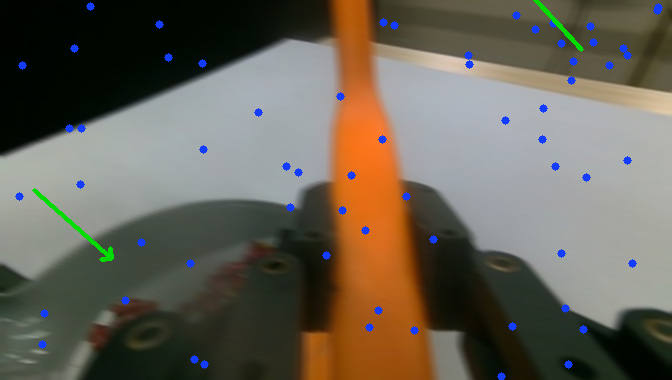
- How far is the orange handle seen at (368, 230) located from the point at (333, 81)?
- approximately 13.8 inches
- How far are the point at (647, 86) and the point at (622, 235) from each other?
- approximately 51.7 inches
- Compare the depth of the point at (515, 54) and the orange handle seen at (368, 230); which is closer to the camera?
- the orange handle seen at (368, 230)
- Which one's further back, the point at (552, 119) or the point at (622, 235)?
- the point at (552, 119)
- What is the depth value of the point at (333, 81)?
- approximately 16.2 inches
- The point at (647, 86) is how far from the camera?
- approximately 44.4 inches
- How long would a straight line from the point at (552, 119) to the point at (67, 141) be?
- approximately 18.5 inches
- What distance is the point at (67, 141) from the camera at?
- approximately 13.8 inches
